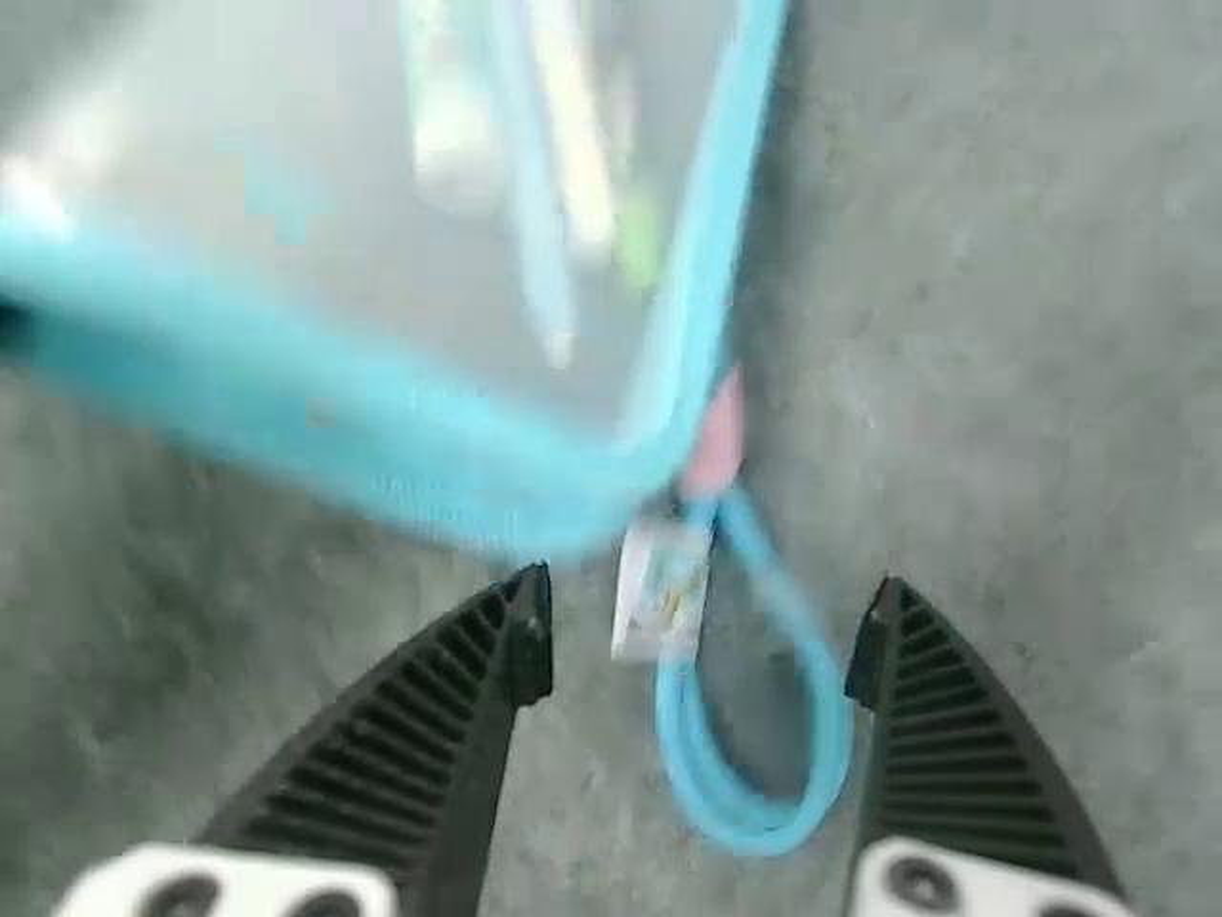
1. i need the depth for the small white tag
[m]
0.216 meters
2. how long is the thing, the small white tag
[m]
0.036 meters
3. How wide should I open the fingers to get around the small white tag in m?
0.022 meters
